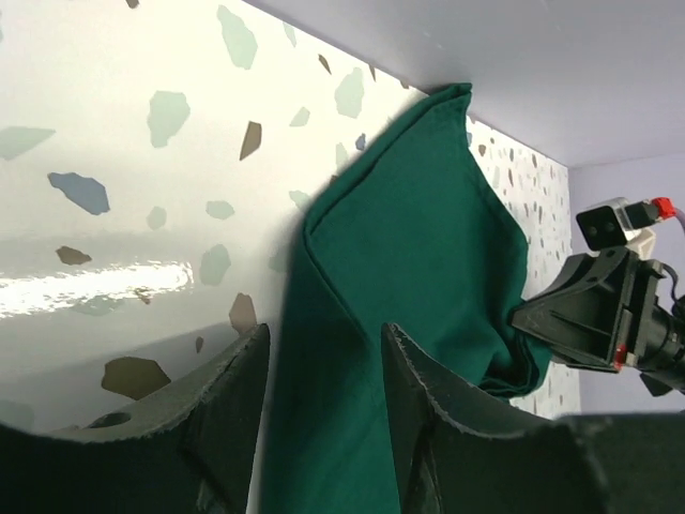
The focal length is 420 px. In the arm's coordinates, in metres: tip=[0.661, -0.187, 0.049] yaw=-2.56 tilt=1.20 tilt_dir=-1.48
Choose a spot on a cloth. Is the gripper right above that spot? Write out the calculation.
Cloth: at (410, 243)
Going straight down, the gripper lands at: (278, 327)
Gap right in the image ≈ 0.106 m
Gap up in the image ≈ 0.046 m
Image right, in the arm's axes = (cos(yaw), sin(yaw)) = (cos(-2.56), sin(-2.56)) = (-0.836, -0.549)
Image up, in the arm's axes = (-sin(yaw), cos(yaw)) = (0.549, -0.836)
Move = gap right * image right + gap up * image up = 0.106 * (-0.836, -0.549) + 0.046 * (0.549, -0.836) = (-0.063, -0.097) m
Target = tip + move = (0.661, -0.187) + (-0.063, -0.097) = (0.598, -0.284) m
Length of the move = sqrt((-0.063)^2 + (-0.097)^2) = 0.116 m
Lined up (within 0.02 m)? 0.116 >= 0.02, so no
